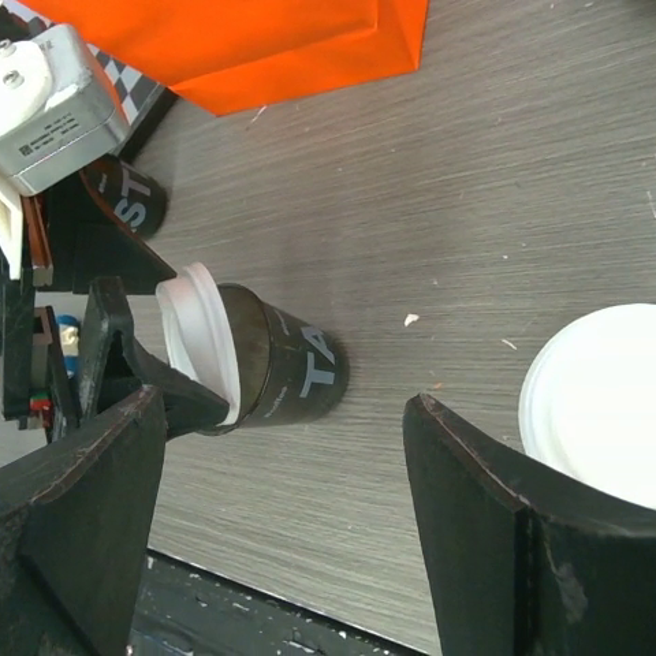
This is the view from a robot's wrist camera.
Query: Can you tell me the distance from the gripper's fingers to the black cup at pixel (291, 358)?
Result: Looks like 18.8 cm.
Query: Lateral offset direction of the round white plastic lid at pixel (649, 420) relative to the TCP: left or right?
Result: That's right.
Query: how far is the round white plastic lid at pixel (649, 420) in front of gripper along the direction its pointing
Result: Approximately 4.2 cm.
